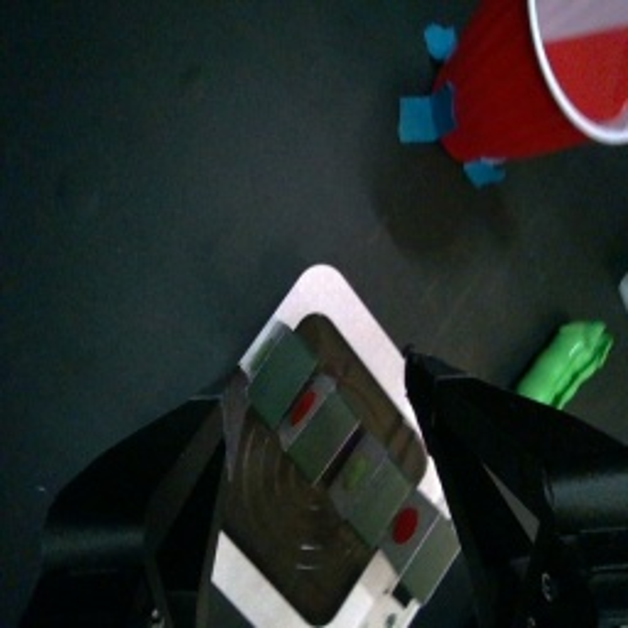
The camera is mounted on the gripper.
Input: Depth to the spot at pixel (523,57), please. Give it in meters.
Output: 0.196 meters
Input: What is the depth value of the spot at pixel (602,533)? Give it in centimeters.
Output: 7.1 centimeters
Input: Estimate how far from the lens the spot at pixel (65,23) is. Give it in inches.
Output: 9.5 inches
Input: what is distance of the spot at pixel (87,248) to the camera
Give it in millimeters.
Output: 247 millimeters
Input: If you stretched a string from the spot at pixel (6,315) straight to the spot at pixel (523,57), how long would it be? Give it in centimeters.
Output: 32.0 centimeters
